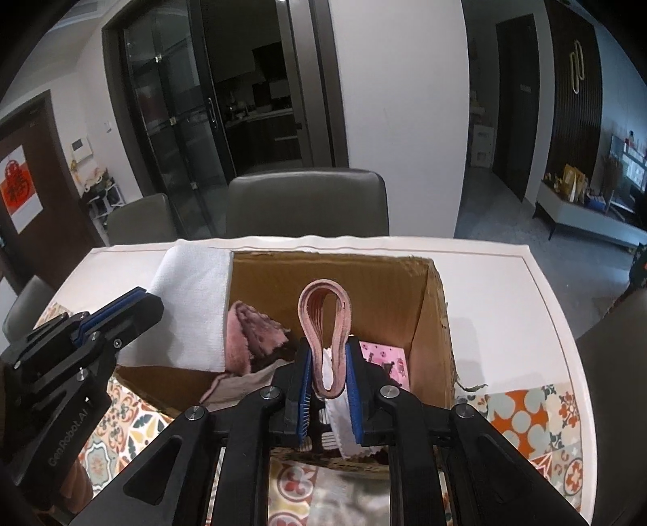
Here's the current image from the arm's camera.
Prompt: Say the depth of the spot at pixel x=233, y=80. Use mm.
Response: roughly 2488 millimeters

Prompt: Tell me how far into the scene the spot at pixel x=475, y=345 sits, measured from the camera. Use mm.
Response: roughly 269 millimeters

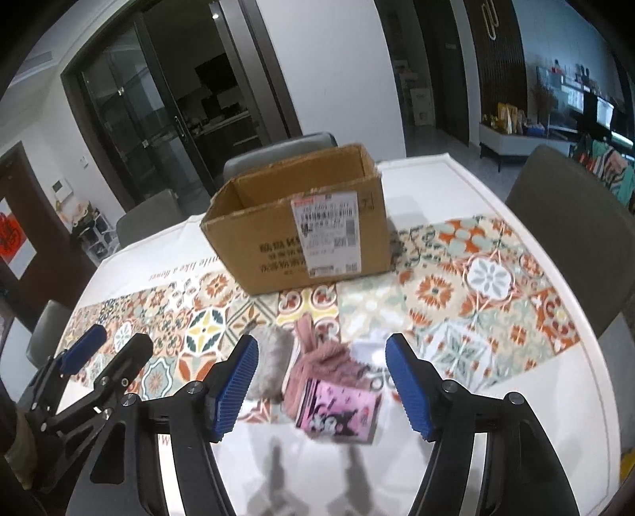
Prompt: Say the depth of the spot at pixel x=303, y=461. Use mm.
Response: roughly 205 millimeters

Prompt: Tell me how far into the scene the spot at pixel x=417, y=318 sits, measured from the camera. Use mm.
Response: roughly 288 millimeters

